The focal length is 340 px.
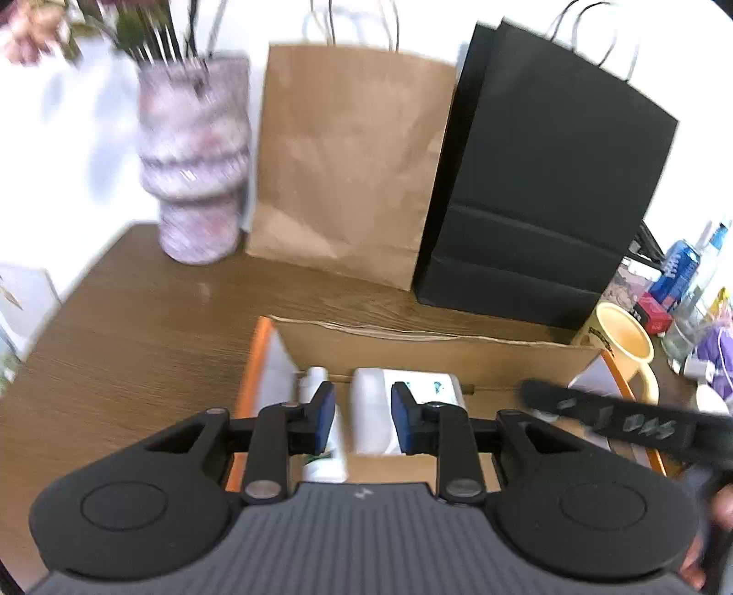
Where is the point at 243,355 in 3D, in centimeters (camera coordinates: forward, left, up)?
(29.9, 11.1, -4.6)

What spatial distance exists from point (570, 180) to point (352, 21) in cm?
29.5

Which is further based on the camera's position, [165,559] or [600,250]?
[600,250]

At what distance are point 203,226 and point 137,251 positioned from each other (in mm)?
124

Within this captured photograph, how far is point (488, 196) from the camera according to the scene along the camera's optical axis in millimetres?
317

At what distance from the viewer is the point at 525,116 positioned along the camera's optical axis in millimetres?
261

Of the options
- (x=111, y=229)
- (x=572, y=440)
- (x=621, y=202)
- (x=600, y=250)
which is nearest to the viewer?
(x=572, y=440)

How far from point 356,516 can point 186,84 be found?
0.34 m

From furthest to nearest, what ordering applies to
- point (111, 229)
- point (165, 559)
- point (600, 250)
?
point (111, 229) → point (600, 250) → point (165, 559)

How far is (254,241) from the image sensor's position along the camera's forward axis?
40.6 cm

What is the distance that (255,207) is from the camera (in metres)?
0.40

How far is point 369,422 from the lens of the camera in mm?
227

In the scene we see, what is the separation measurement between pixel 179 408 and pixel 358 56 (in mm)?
368

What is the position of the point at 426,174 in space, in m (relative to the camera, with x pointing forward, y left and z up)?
(0.338, -0.065, 0.137)

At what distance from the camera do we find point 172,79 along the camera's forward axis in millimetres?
224

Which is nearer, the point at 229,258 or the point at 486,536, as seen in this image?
the point at 486,536

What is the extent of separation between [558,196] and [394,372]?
0.823 ft

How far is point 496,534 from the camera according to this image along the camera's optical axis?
1.81 inches

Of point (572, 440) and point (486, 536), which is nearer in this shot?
point (486, 536)

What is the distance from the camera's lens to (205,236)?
365 mm

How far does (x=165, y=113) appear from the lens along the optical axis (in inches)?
9.65

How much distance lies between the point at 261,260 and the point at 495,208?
278 millimetres

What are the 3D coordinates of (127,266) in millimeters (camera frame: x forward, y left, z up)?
(358, 301, 50)
